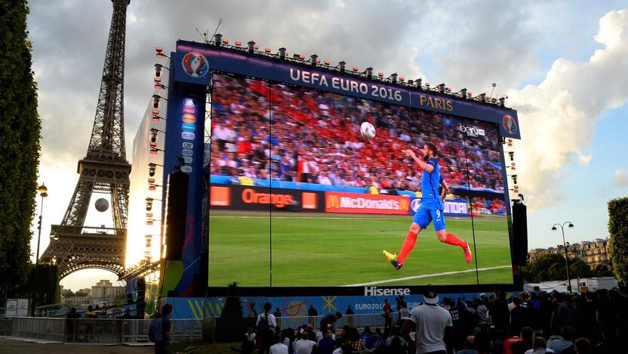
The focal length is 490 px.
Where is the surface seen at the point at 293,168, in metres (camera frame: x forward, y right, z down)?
(25.12, -1.06, -0.44)

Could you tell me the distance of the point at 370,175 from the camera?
27359 mm

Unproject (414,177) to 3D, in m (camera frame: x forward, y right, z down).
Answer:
(28.98, 5.89, 0.02)

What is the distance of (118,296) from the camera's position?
44.1m

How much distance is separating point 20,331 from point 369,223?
17.0 m

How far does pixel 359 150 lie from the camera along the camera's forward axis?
90.4 ft

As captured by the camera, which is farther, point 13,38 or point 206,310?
point 206,310

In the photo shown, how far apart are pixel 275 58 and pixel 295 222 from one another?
9.17m

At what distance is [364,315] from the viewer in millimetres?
21078

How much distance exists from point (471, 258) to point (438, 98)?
1045cm

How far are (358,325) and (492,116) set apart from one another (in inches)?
804

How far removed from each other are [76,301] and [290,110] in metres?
48.9

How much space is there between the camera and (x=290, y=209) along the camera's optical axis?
24656 millimetres

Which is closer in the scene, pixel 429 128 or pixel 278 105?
pixel 278 105

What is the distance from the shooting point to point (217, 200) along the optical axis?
23000 mm

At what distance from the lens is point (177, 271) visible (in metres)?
22.8

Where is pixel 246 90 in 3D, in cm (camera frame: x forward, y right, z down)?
(2542, -349, -446)

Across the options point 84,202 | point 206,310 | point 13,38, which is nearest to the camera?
point 13,38

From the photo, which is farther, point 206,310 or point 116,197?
point 116,197

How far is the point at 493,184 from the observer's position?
3291cm

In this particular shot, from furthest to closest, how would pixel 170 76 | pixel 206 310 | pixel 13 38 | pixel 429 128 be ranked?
1. pixel 429 128
2. pixel 170 76
3. pixel 206 310
4. pixel 13 38

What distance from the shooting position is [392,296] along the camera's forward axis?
2670cm

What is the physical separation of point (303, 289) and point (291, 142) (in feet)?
24.4
